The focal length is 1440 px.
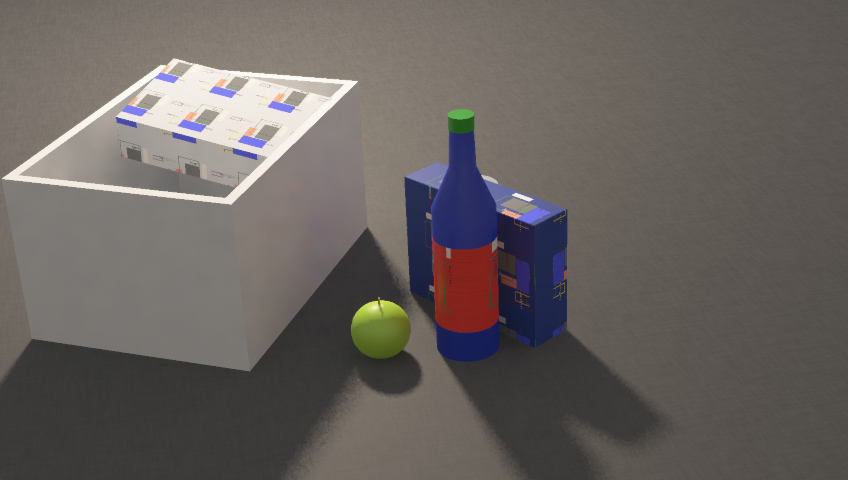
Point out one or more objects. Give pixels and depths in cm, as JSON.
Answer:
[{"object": "box", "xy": [211, 121], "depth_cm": 184.3}]

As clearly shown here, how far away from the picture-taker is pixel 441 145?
2.301 meters

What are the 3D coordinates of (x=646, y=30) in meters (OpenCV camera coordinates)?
(0.428, -0.403, 2.764)

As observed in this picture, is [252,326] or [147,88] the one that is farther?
[147,88]

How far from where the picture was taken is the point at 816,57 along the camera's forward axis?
2.593m

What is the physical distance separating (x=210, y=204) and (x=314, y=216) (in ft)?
0.826

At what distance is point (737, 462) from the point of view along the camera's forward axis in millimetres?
1510

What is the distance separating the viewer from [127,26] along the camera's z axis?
2.918 meters

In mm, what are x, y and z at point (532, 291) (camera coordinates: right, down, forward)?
(128, 61, 1700)

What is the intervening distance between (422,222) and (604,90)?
79.1 centimetres

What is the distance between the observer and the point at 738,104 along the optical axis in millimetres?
2406

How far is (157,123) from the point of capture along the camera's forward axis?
1.834 metres

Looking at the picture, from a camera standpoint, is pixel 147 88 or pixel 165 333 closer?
pixel 165 333

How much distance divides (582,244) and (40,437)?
773 millimetres

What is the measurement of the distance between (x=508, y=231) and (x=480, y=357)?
0.507ft

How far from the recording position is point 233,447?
1.573 metres

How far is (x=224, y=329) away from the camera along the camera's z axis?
1697 mm

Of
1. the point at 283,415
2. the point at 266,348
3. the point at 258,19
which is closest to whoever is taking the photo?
the point at 283,415
